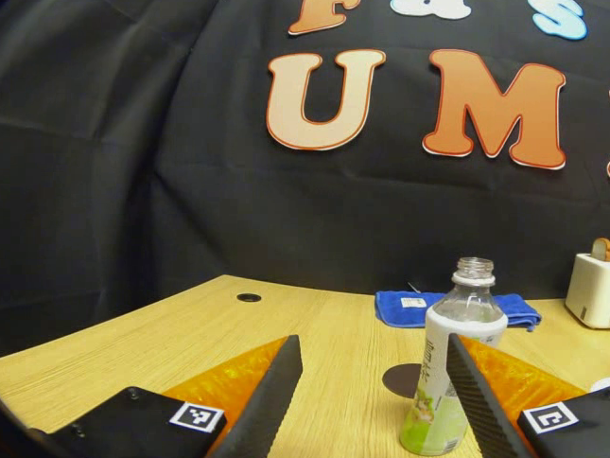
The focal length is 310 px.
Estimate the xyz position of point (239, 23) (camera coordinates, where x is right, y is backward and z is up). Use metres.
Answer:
(-0.255, -0.734, 0.715)

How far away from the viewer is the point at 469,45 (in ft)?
1.801

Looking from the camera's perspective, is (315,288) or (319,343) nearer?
(319,343)

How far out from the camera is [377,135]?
626mm

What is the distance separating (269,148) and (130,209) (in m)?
0.403

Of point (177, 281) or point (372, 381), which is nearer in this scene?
point (372, 381)

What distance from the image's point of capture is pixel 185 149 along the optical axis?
749 mm

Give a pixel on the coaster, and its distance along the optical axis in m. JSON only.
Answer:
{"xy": [405, 379], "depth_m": 0.316}

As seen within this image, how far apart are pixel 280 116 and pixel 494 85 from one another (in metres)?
0.531

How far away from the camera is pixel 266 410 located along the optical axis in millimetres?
91

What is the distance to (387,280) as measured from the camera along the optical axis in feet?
2.129

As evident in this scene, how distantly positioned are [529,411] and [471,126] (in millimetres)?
676

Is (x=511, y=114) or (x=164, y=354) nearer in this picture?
(x=164, y=354)

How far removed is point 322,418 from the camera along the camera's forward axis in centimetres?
24.7

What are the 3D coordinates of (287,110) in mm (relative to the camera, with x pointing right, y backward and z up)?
(-56, -692, 326)

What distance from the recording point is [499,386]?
7.8cm

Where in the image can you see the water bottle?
(438,396)

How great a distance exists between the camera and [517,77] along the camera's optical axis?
1.677 feet

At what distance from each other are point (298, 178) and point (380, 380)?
0.506 metres
